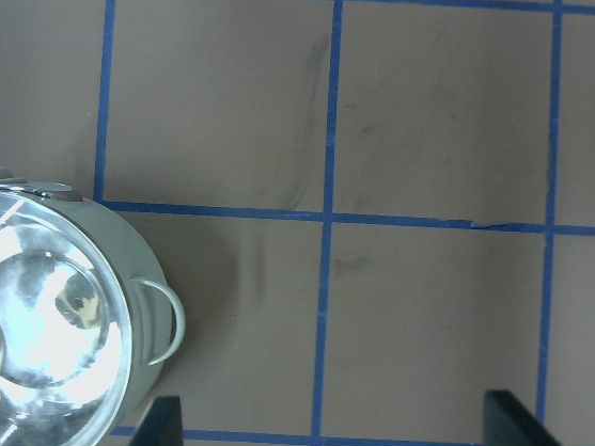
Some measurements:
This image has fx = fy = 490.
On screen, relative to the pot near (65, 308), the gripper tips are lower.
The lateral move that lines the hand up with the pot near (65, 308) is 225 mm to the left.
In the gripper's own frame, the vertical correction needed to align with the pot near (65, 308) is 52 mm down.
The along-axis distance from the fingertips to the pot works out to 299 mm.
